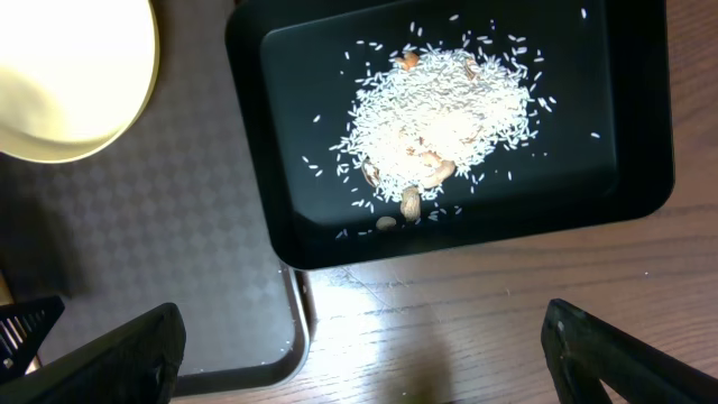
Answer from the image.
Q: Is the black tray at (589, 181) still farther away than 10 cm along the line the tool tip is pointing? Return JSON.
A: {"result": true}
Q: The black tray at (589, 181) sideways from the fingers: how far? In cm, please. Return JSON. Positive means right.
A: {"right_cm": 17.5}
